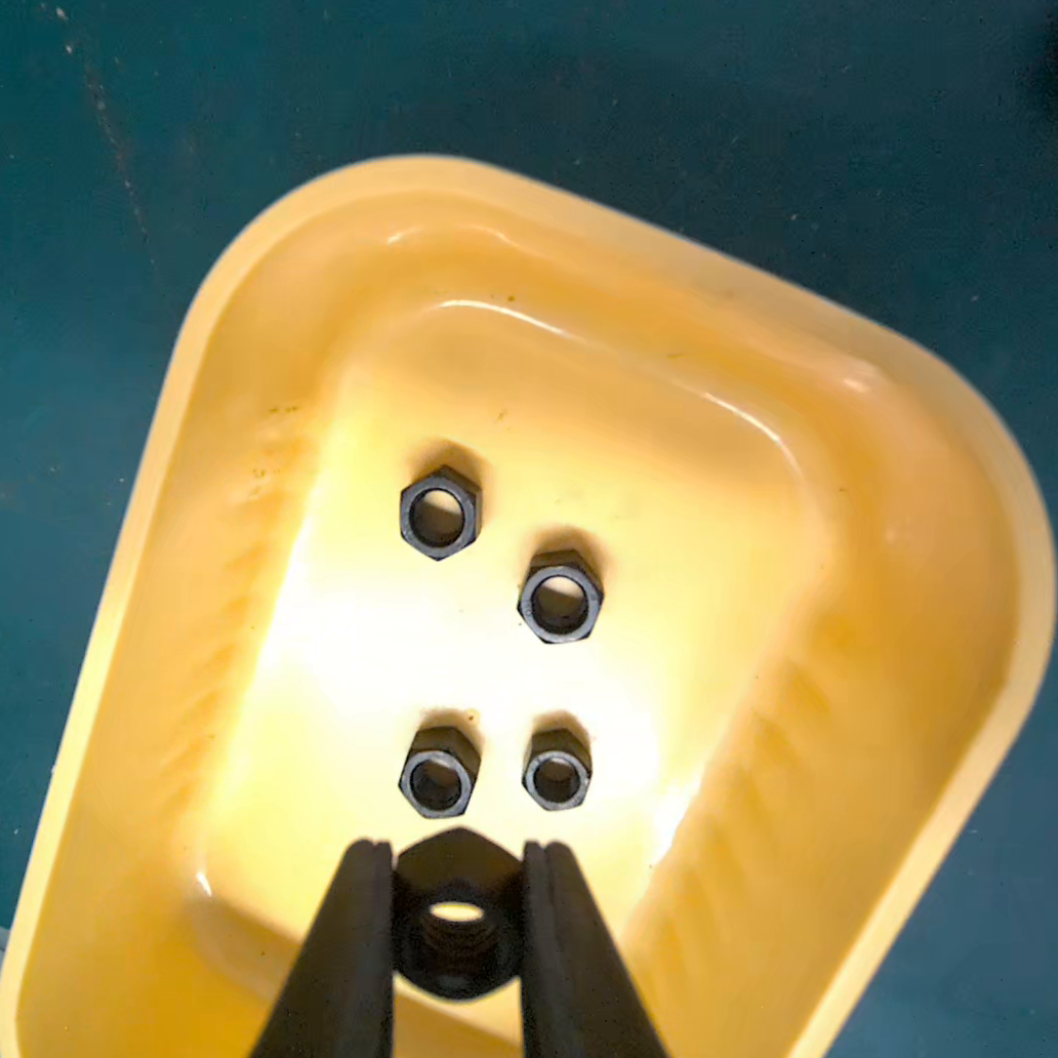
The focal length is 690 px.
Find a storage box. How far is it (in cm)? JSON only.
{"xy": [161, 552], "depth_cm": 15.0}
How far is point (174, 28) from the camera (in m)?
0.193
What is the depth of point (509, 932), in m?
0.081
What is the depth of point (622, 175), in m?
0.180
